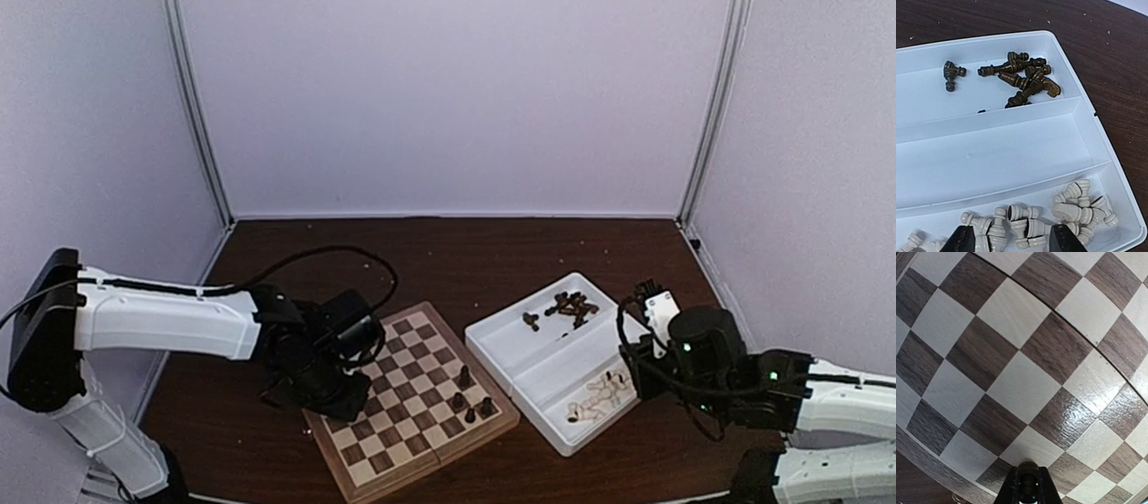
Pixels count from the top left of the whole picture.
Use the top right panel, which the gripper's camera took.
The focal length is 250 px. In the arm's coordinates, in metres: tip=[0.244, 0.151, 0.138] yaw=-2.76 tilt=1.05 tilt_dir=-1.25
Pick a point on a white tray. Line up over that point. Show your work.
White tray: pixel (990, 150)
Spot straight below the gripper: (1000, 249)
Error right in the image: about -0.010 m
Error up in the image: about 0.100 m
Image right, in the arm's axes = (cos(yaw), sin(yaw)) = (cos(-2.76), sin(-2.76)) = (-0.928, -0.372)
Image up, in the arm's axes = (-sin(yaw), cos(yaw)) = (0.372, -0.928)
Move = error right * image right + error up * image up = -0.010 * (-0.928, -0.372) + 0.100 * (0.372, -0.928) = (0.046, -0.089) m
New position = tip + move = (0.244, 0.151) + (0.046, -0.089) = (0.290, 0.062) m
Length of the move = sqrt(0.046^2 + (-0.089)^2) = 0.100 m
Already lined up (within 0.02 m)? 0.100 >= 0.02, so no
